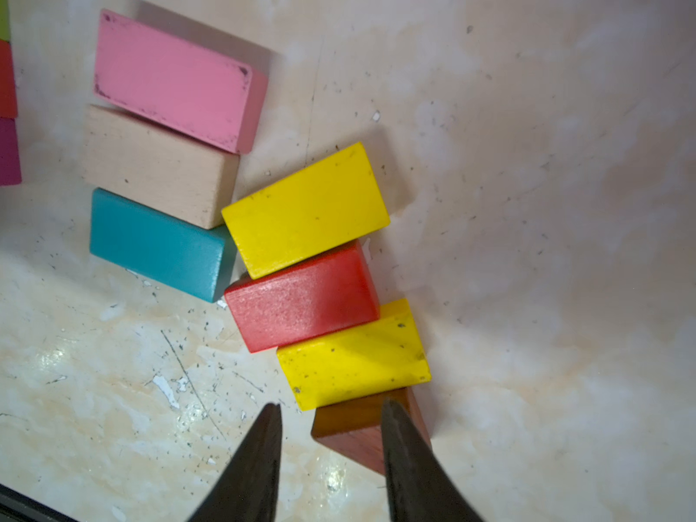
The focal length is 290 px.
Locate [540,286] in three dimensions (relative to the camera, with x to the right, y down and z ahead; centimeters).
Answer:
(8.1, 1.0, 12.9)

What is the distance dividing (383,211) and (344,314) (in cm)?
4.3

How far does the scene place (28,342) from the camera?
0.161m

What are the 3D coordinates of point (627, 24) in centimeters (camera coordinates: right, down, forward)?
(9.4, -7.4, 10.2)

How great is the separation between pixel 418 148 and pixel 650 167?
8.4 cm

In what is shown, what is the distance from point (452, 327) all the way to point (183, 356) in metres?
0.138

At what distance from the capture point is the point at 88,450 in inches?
7.10

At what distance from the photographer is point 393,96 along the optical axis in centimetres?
11.2

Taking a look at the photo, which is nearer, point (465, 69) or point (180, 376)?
point (465, 69)

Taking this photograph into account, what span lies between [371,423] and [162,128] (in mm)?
138

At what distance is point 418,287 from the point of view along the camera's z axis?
0.133 meters

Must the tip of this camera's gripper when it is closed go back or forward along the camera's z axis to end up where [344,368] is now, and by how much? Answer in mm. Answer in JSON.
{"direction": "forward", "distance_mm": 34}

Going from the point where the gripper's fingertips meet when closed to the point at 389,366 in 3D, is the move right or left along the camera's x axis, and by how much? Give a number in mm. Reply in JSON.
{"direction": "right", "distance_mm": 23}

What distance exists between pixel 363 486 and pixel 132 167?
0.616ft

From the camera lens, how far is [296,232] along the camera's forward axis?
115 millimetres

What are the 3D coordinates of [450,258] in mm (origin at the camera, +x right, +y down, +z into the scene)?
(44, -1, 129)

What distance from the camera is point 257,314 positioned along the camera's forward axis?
0.126 metres

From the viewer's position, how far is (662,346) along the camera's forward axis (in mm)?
133

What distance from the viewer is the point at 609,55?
0.105 meters

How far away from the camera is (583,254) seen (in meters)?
0.124

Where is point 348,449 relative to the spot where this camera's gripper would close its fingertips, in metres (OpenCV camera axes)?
(0.005, 0.024, 0.026)

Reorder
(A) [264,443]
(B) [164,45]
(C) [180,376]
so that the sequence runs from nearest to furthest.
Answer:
(A) [264,443] < (B) [164,45] < (C) [180,376]

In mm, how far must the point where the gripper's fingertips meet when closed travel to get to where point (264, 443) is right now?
27

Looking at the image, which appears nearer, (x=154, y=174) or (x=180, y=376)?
(x=154, y=174)

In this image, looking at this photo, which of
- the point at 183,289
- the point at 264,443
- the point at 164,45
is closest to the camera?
the point at 264,443

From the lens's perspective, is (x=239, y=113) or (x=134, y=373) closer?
(x=239, y=113)
